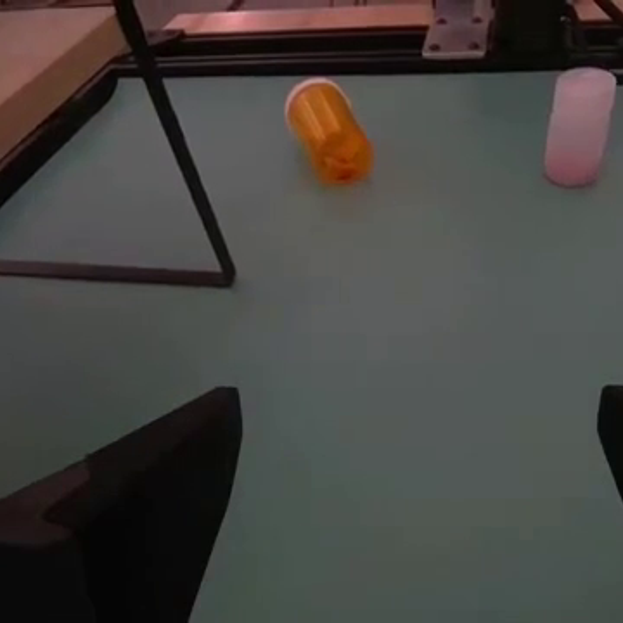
Prompt: To spot the upright white bottle located at (580,127) near the end of an edge-to-edge sweep of the photo, should the sweep begin at the left or right edge?
Response: Left

Prompt: Going straight to the upright white bottle located at (580,127) from the tipped amber bottle located at (329,132), does the wrist move toward the image's left or right side?
Response: Right

